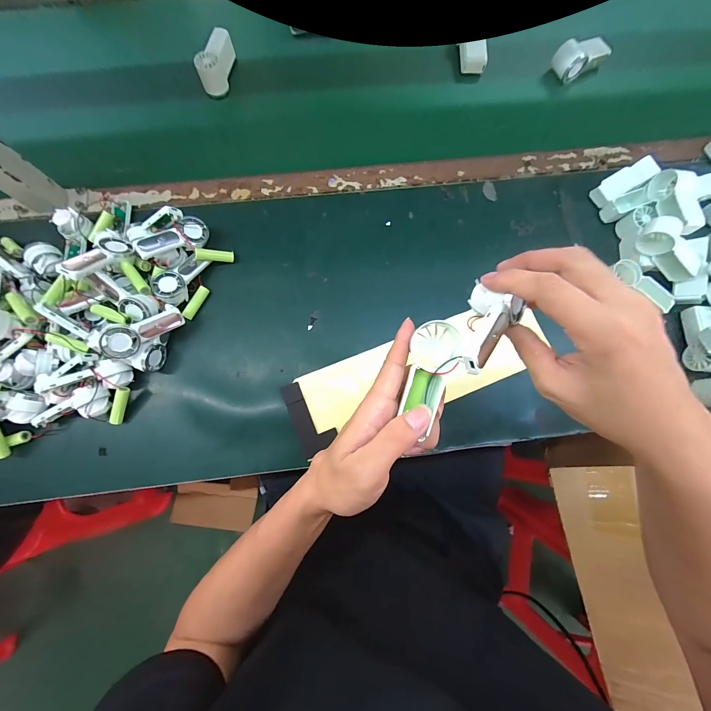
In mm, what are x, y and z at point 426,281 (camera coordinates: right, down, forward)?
(101, -105, 425)

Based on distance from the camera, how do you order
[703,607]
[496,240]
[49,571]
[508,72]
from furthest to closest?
[49,571], [508,72], [496,240], [703,607]

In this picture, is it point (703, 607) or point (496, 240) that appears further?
point (496, 240)

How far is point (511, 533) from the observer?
1.016 meters

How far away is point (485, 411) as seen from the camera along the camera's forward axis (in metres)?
0.399

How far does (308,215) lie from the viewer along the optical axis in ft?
1.513

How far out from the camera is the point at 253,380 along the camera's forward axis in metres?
0.413

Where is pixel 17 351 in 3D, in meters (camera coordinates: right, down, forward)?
(-0.436, -0.005, 0.386)

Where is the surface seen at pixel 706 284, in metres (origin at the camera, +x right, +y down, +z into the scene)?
(0.476, -0.096, 0.405)

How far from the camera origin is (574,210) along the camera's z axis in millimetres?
471

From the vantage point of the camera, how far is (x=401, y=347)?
0.244m

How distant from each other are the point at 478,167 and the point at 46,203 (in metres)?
0.649

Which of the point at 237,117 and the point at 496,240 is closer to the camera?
the point at 496,240

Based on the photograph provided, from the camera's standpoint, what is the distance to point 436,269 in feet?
1.410

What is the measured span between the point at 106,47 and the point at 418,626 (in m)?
1.030

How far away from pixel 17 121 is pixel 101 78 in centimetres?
12.8

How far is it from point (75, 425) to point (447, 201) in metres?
0.632

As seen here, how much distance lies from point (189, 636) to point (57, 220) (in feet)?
1.788

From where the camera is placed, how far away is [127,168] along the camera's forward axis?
19.82 inches

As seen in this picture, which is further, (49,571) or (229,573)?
(49,571)

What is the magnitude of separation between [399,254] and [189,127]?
0.435 meters

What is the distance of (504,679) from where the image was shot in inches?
9.51

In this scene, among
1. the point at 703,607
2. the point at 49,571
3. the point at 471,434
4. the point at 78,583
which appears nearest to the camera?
the point at 703,607
